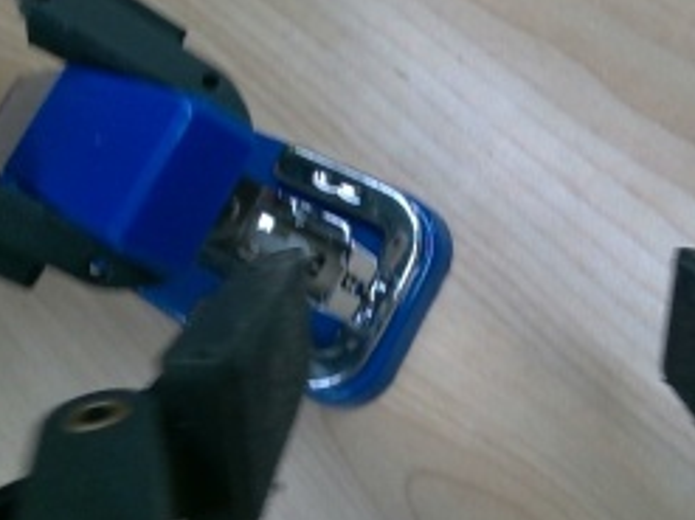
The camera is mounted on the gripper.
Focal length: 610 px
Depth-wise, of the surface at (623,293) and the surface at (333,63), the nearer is the surface at (623,293).
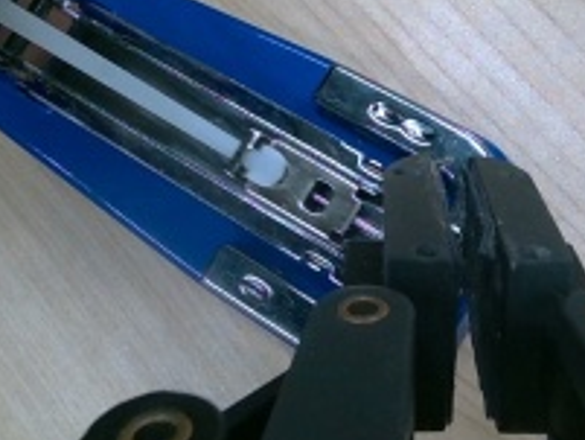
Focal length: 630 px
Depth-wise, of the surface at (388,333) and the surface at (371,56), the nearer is the surface at (388,333).
